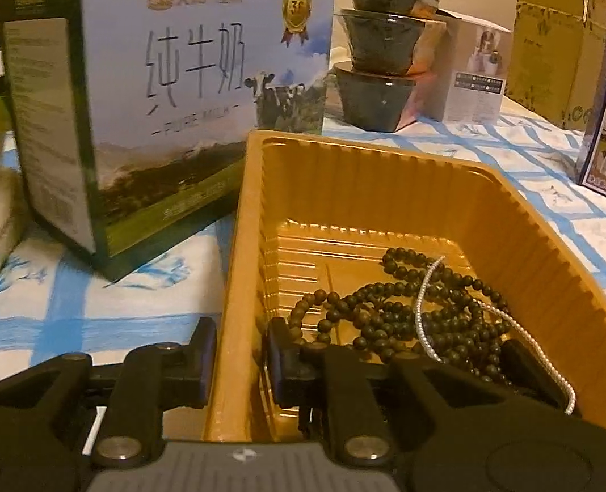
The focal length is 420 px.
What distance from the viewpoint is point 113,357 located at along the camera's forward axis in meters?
0.205

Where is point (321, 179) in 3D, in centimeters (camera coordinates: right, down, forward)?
(1.4, -4.9, 31.2)

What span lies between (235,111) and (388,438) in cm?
27.1

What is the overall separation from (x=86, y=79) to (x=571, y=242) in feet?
1.446

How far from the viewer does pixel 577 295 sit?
205mm

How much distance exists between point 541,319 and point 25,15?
0.362 m

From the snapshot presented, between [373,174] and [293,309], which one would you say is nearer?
[293,309]

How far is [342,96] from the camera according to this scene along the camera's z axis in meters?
0.580

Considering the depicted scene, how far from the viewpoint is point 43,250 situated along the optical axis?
26.9cm

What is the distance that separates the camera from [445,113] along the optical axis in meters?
0.649

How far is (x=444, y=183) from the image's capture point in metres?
0.315

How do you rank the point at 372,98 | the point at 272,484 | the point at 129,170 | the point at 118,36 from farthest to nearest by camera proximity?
the point at 372,98, the point at 129,170, the point at 118,36, the point at 272,484

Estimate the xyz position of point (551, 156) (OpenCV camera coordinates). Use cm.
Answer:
(42.3, -14.0, 61.2)

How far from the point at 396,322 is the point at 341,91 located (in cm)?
42.8

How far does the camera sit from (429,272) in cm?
27.9

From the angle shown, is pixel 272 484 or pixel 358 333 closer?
pixel 272 484

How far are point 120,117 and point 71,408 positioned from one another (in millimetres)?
181

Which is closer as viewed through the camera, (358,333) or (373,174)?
(358,333)

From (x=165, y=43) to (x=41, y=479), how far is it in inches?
9.03

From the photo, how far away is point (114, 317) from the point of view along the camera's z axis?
23.0cm

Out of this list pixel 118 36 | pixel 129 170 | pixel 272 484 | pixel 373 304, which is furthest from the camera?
pixel 373 304

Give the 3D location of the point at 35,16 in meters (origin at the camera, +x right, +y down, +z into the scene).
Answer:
(-0.147, -0.130, 0.177)

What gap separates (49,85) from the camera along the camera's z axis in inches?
7.72
